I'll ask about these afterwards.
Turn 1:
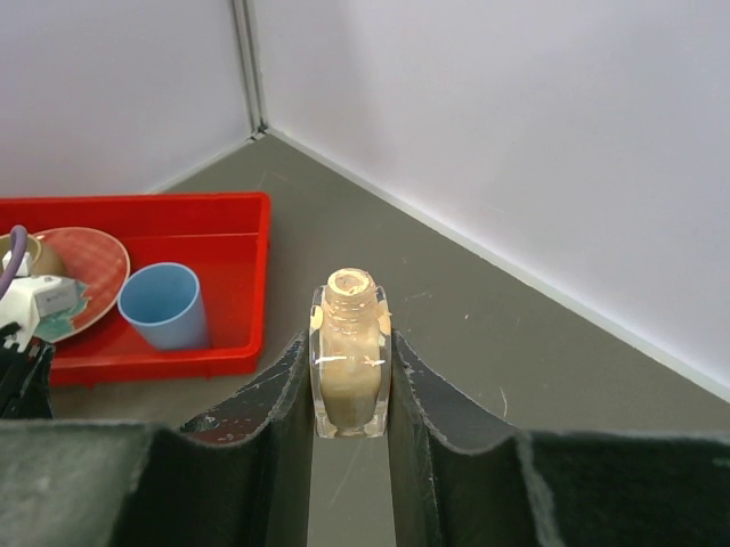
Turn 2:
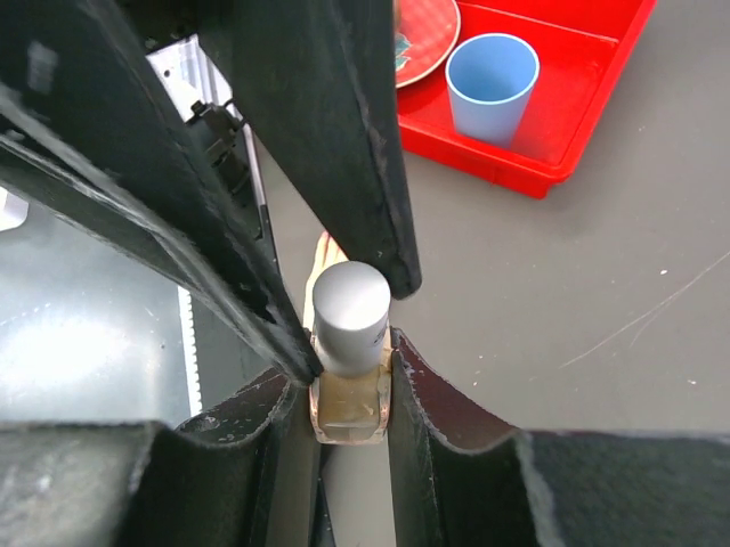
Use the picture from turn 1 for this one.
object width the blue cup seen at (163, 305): 8.4 centimetres
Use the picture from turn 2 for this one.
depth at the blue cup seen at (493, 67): 46.6 centimetres
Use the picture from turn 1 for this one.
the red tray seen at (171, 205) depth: 68.7 centimetres
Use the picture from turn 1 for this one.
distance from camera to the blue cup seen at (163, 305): 55.1 centimetres
